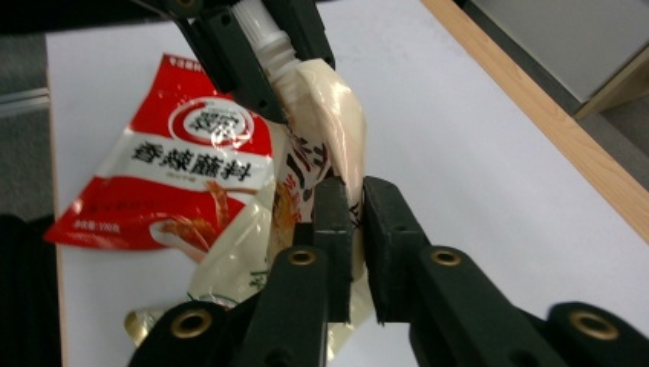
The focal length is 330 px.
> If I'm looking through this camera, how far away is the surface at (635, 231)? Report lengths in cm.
About 33.0 centimeters.
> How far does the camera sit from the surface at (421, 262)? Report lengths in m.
About 0.065 meters.
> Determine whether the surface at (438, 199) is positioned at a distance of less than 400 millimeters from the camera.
Yep.
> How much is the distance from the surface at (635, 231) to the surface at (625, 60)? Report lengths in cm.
About 116.4 centimeters.
